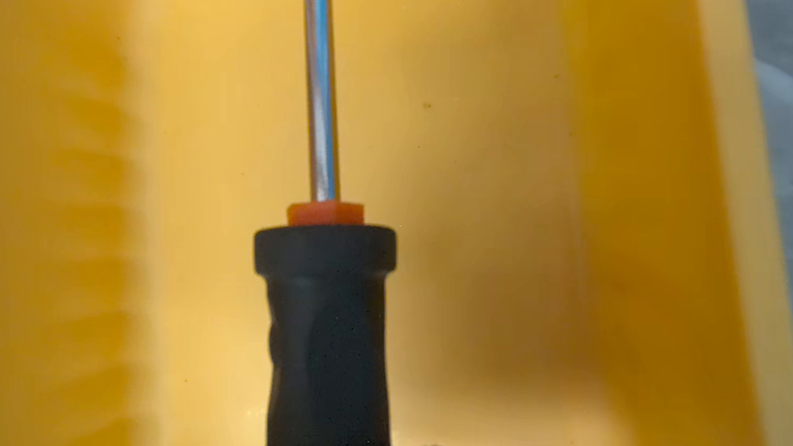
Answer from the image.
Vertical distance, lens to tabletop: 5.9 inches
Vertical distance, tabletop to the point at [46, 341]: 1.6 inches
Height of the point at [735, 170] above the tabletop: 2.6 inches
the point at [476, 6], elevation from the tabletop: 0.0 inches
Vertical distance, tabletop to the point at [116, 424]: 0.8 inches
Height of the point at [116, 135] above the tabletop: 0.6 inches
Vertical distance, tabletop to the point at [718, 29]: 2.6 inches
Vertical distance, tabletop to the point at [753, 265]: 2.6 inches
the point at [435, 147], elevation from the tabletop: 0.0 inches
